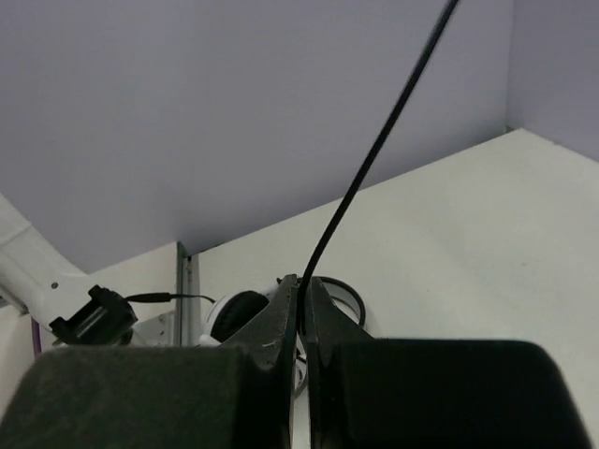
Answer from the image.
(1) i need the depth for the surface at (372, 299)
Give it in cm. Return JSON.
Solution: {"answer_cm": 50.7}
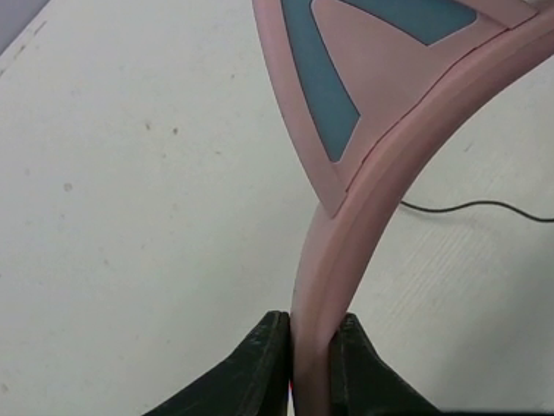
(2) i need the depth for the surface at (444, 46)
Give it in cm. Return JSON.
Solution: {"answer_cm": 10.7}
